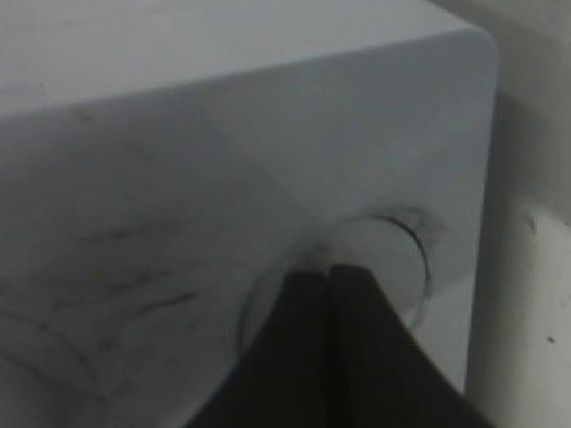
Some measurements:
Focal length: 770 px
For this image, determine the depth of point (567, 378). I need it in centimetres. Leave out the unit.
15
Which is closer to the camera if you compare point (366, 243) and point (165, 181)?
point (165, 181)
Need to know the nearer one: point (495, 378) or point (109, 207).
point (109, 207)
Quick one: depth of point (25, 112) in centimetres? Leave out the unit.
9
